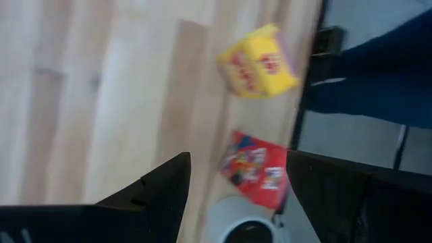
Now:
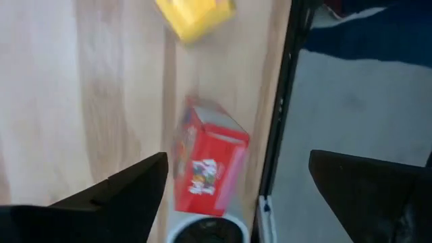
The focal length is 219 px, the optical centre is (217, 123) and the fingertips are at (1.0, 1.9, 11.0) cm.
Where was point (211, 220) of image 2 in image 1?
[250, 224]
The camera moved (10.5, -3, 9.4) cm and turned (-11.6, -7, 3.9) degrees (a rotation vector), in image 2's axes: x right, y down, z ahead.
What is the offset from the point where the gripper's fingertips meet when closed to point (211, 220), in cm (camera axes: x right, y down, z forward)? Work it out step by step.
In image 1: (250, 224)
Lens distortion: small
With the camera's turn undone = (250, 224) rotated by (11.6, 7, -3.9) degrees = (280, 173)
Parallax in x = 280 − 211 = 69 px
Pixels from centre = 280 − 217 = 63 px
Depth = (focal length × move right − pixels from centre × move ahead) ÷ parallax = (219 × 10.5 − 63 × 9.4) ÷ 69 = (2299.5 − 592.2) ÷ 69 = 1707.3 ÷ 69 = 24.7 cm
Right of the camera = (x − centre x) × depth ÷ focal length = (211 − 217) × 24.7 ÷ 219 = -0.7 cm
Down from the camera = (y − centre y) × depth ÷ focal length = (220 − 123) × 24.7 ÷ 219 = 10.9 cm
From the fingertips = (right, down, depth) − fingertips = (-0.7, 10.9, 24.7) − (1.0, 1.9, 11.0) = (-1.7, 9.0, 13.7) cm
Would the fingertips close on that exact spot? no
